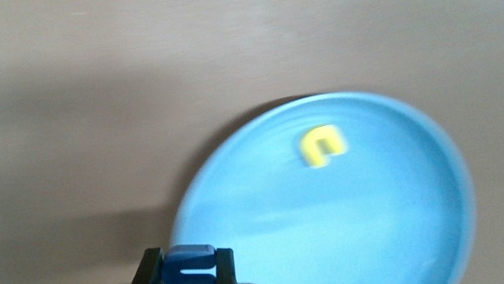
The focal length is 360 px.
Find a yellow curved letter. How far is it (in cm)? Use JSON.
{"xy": [320, 145], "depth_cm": 22.9}
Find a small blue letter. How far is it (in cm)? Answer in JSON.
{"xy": [189, 267], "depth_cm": 14.3}
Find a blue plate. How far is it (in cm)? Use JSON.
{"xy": [394, 228], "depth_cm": 25.1}
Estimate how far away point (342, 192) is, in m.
0.241
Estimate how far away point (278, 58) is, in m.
0.222
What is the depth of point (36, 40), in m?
0.198
